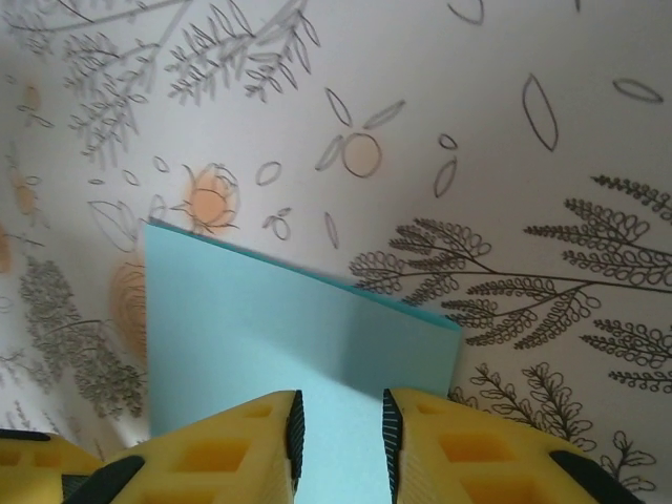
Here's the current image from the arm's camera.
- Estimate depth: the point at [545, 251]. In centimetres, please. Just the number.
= 7.4
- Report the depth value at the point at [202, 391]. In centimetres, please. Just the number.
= 13.3
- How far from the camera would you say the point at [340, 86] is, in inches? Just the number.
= 3.4
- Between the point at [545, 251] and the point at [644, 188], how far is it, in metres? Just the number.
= 0.018
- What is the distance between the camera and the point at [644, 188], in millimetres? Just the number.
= 65
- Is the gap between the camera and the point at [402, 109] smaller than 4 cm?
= no
